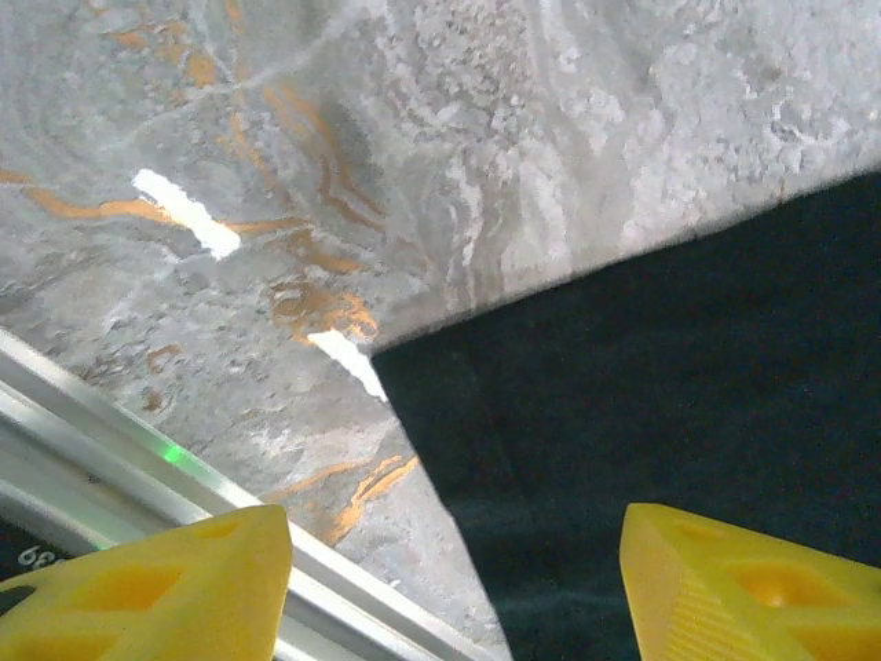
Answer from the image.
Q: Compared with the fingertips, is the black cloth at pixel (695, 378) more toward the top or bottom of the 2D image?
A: top
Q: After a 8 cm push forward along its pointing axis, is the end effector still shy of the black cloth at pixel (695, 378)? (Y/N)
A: N
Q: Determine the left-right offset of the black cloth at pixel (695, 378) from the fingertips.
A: right by 6.3 cm
